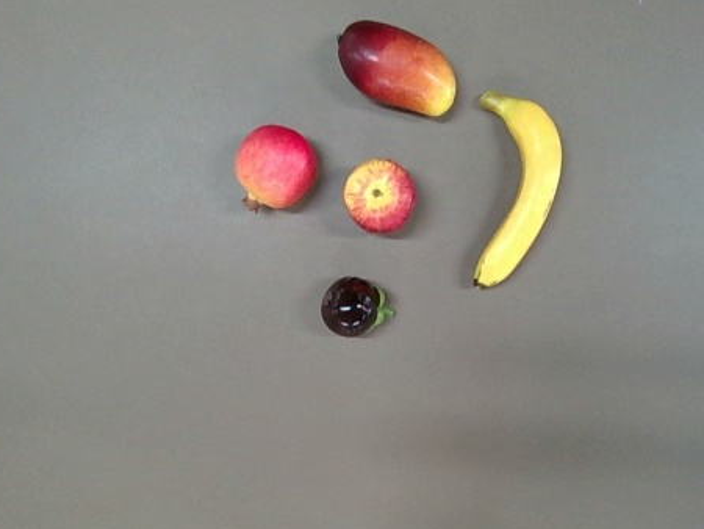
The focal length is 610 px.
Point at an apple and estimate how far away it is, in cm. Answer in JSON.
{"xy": [379, 191], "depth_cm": 57.3}
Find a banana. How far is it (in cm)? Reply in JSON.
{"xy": [532, 129], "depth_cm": 57.4}
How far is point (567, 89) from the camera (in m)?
0.601
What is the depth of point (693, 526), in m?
0.673
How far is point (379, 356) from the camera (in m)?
0.666
